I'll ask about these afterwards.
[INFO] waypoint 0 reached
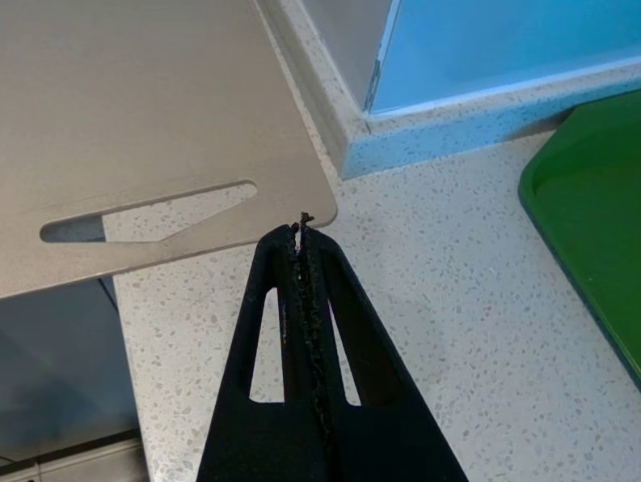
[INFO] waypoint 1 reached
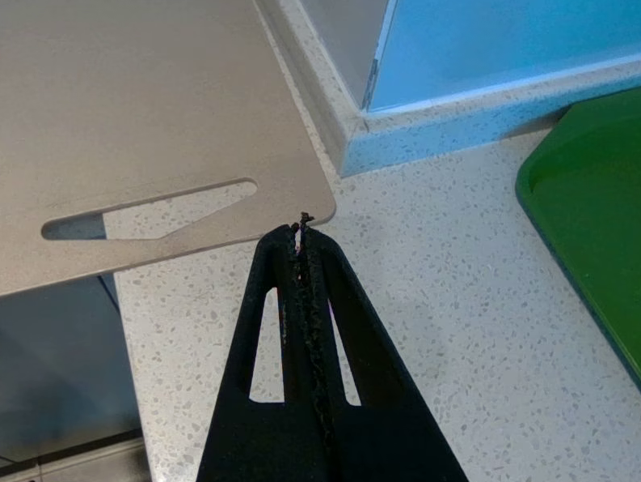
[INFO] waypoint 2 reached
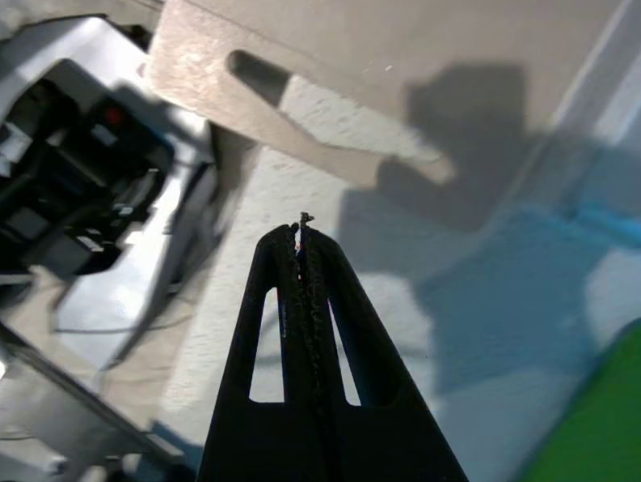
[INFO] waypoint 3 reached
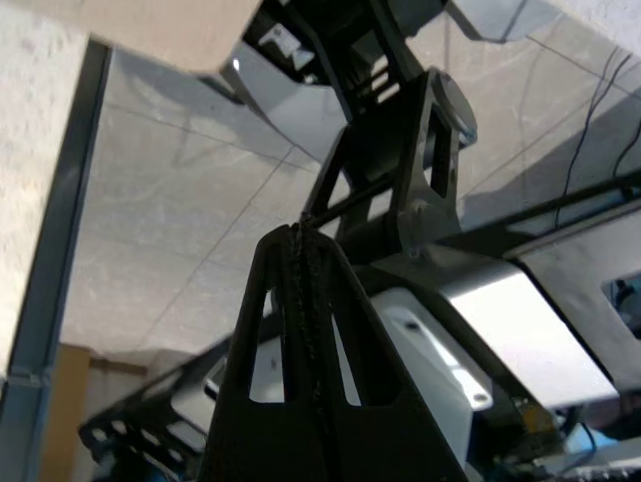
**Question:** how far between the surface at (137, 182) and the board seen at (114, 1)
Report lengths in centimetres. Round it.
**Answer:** Roughly 152cm.

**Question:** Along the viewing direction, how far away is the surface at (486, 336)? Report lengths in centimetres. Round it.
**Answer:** Roughly 39cm.

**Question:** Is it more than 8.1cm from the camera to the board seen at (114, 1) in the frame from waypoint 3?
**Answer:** Yes.

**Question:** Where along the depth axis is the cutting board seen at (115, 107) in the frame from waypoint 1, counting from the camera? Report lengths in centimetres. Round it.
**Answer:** Roughly 39cm.

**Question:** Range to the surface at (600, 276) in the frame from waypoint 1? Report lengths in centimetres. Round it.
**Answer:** Roughly 38cm.

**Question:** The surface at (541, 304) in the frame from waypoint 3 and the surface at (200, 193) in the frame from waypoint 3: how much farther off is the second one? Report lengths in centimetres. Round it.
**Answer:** Roughly 130cm.

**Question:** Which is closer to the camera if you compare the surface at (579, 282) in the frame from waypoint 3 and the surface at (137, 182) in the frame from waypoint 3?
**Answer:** The surface at (579, 282) in the frame from waypoint 3.

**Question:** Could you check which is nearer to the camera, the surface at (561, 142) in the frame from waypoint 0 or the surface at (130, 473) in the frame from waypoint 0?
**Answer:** The surface at (561, 142) in the frame from waypoint 0.

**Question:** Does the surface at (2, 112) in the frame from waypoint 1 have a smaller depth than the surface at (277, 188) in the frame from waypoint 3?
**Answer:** Yes.

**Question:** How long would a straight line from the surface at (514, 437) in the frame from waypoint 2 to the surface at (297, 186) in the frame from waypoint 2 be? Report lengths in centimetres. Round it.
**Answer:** Roughly 27cm.

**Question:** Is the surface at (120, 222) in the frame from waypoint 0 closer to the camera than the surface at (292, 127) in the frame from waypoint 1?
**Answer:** Yes.

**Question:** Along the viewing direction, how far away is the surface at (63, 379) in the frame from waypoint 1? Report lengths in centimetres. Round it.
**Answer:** Roughly 62cm.

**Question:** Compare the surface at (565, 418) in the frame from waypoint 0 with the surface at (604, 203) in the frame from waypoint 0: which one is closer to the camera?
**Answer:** The surface at (565, 418) in the frame from waypoint 0.

